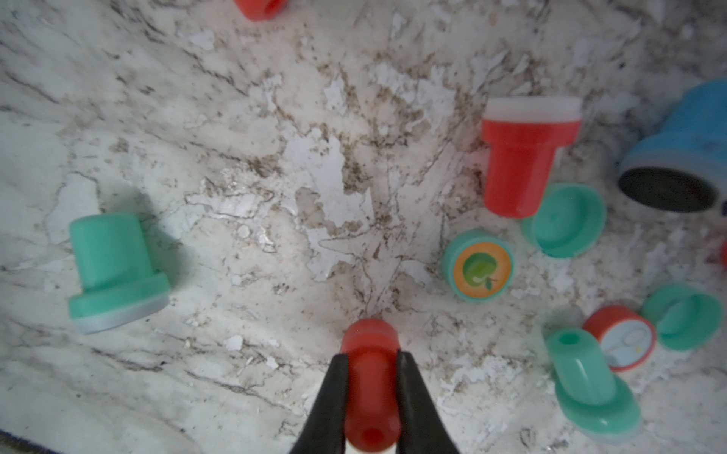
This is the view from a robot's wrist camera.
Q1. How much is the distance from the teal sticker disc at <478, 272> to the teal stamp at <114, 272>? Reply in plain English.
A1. It's about 12.8 cm.

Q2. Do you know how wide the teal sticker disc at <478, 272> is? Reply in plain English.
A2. Approximately 2.6 cm.

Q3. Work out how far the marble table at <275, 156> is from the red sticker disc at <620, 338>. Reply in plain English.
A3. It comes to 15.7 cm.

